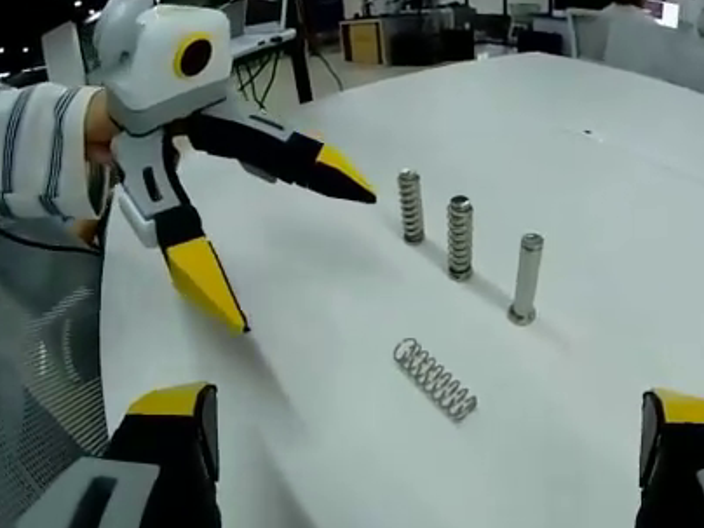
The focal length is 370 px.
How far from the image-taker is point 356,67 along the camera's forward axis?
432.4cm

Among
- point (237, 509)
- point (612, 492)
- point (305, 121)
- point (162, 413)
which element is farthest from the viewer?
point (305, 121)

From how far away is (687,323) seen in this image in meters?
0.162

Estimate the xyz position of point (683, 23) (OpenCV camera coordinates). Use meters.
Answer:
(2.621, -1.977, 1.583)

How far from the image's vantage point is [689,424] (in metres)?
0.058

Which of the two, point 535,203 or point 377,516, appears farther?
point 535,203

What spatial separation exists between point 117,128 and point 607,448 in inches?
12.81

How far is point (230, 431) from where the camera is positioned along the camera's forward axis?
0.605 feet

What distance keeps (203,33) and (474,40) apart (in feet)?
16.693

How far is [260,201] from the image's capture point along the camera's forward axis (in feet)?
1.260

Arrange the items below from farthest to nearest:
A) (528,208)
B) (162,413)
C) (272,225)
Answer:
(272,225)
(528,208)
(162,413)

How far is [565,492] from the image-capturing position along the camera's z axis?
122 mm

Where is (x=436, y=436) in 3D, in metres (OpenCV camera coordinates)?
(0.038, 0.085, 0.163)

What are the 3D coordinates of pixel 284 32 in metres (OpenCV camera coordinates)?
(-0.137, -0.400, 0.554)

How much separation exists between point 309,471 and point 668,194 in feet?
1.291

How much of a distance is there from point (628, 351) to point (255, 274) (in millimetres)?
267

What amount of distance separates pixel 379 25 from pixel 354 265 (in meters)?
4.808

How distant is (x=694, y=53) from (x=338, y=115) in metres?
1.109

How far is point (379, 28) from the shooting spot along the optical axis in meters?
4.033

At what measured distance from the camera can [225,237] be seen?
0.340m

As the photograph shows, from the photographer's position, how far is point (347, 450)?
16.7cm

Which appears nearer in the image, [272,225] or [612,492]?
[612,492]

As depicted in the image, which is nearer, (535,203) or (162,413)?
(162,413)
